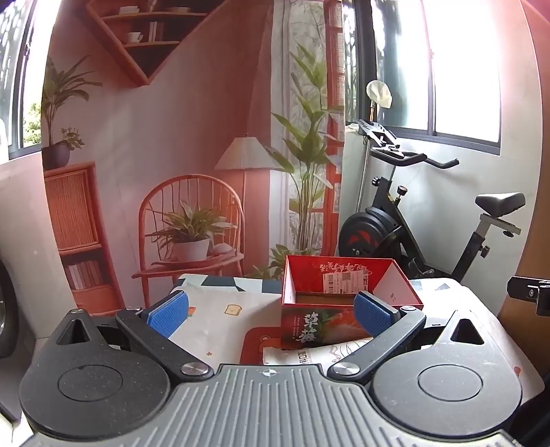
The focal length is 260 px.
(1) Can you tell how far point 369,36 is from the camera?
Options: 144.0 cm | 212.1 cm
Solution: 144.0 cm
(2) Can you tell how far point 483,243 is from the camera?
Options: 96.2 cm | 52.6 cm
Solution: 96.2 cm
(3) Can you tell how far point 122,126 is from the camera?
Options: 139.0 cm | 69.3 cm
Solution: 69.3 cm
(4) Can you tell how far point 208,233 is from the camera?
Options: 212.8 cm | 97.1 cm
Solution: 97.1 cm
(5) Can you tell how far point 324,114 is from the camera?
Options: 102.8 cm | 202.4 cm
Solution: 102.8 cm
